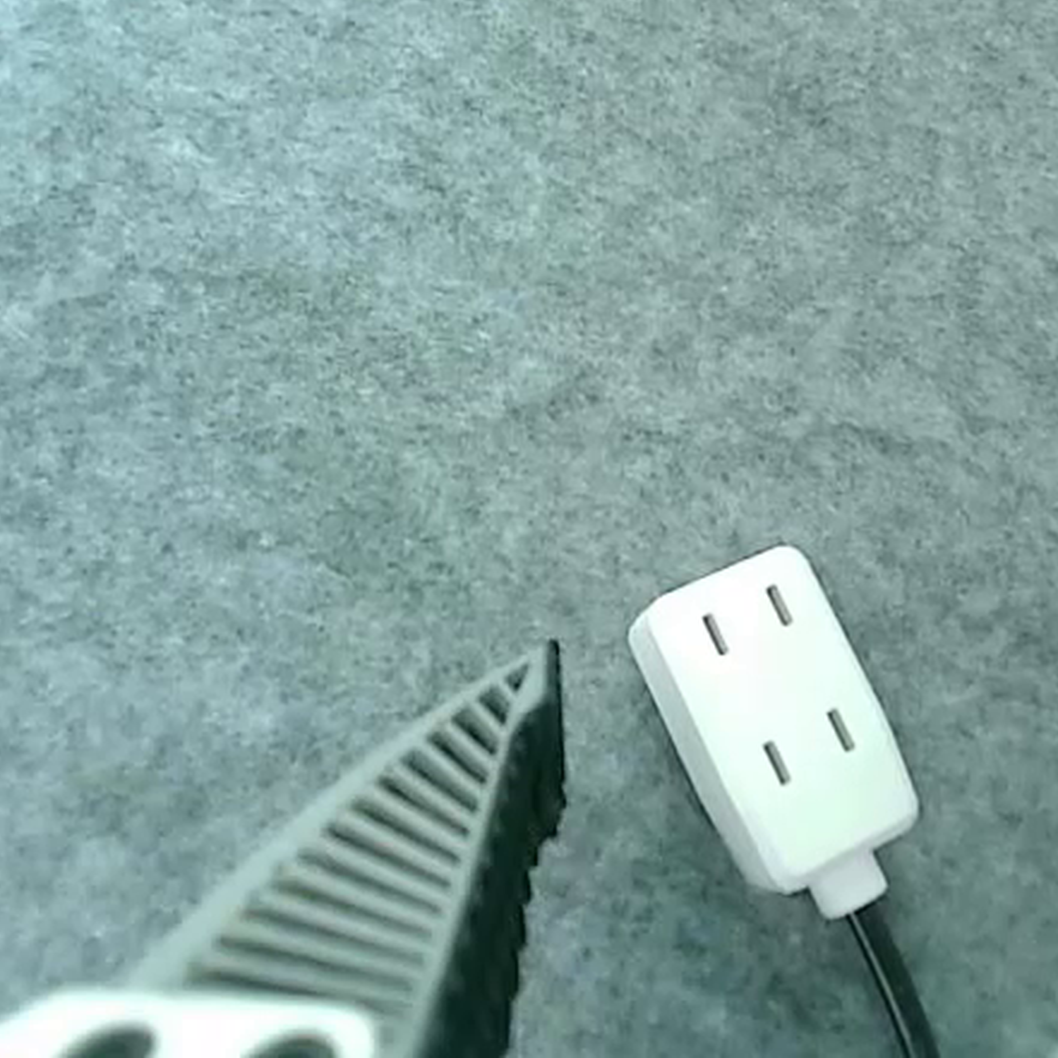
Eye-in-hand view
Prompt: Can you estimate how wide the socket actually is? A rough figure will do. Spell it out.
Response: three centimetres

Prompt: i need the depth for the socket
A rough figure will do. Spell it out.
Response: fourteen centimetres

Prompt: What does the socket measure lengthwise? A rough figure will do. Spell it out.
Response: five centimetres

